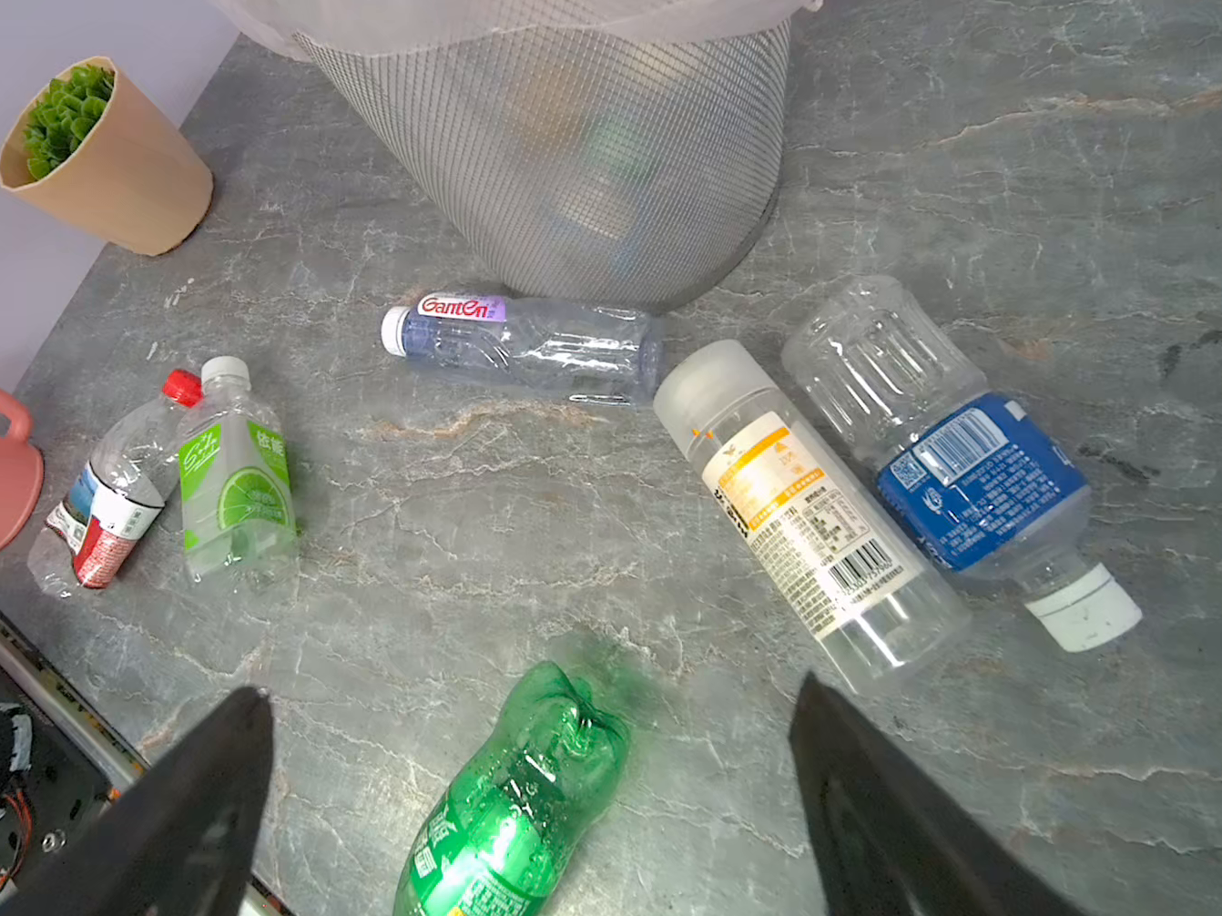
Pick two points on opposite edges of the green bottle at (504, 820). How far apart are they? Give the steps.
True size ≈ 5.9 cm
Opposite edges: (450, 784), (567, 862)
Size in pixels = √((567 - 450)² + (862 - 784)²) = 141 px
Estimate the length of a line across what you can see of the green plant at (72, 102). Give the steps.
True size ≈ 10.7 cm
Opposite edges: (29, 167), (97, 67)
Size in pixels = √((97 - 29)² + (167 - 67)²) = 121 px
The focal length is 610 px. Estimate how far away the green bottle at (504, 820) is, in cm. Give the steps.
Depth = focal length × true size / size in pixels = 610 × 5.9 / 141 = 25.5 cm
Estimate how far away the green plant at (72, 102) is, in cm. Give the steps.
Depth = focal length × true size / size in pixels = 610 × 10.7 / 121 = 53.9 cm
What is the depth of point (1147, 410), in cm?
28.4
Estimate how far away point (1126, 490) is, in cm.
27.6
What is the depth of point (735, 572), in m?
0.319
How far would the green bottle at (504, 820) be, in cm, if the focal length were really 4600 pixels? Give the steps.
Depth = focal length × true size / size in pixels = 4600 × 5.9 / 141 = 192.5 cm
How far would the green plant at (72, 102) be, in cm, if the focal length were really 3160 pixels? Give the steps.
Depth = focal length × true size / size in pixels = 3160 × 10.7 / 121 = 279.4 cm
